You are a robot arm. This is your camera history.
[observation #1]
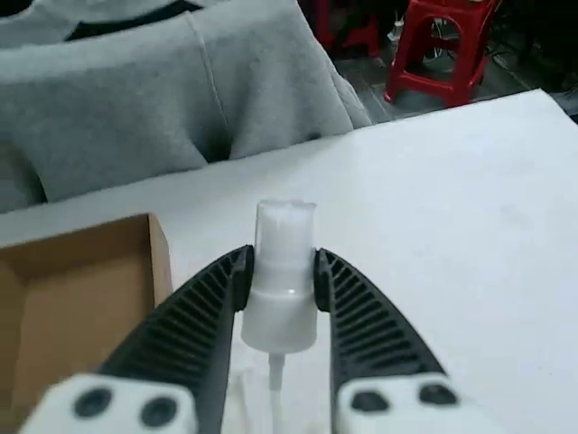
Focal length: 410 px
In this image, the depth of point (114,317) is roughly 43.2 centimetres.
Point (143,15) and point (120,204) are 23.6 centimetres apart.
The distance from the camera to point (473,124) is 64.2 centimetres.
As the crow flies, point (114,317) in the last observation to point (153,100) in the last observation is 25.8 centimetres.
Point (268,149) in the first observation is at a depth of 61.6 centimetres.
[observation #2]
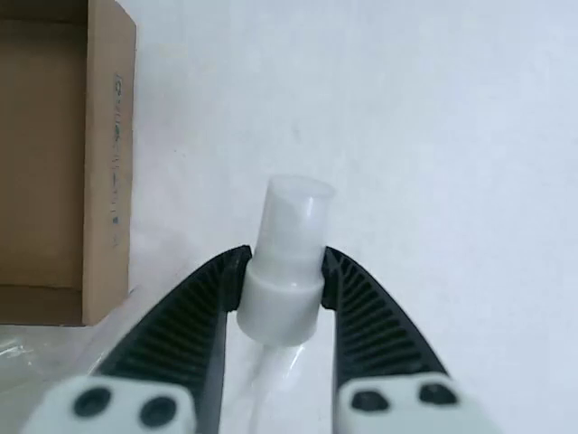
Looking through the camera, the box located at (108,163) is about 20.0 centimetres away.
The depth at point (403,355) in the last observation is 9.2 centimetres.
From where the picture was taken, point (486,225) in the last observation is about 25.0 centimetres away.
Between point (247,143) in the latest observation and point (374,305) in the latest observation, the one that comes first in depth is point (374,305) in the latest observation.
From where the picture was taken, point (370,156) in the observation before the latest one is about 59.9 centimetres away.
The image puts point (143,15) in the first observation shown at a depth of 48.1 centimetres.
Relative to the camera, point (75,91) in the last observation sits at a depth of 23.1 centimetres.
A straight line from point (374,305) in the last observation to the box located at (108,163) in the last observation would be 15.3 centimetres long.
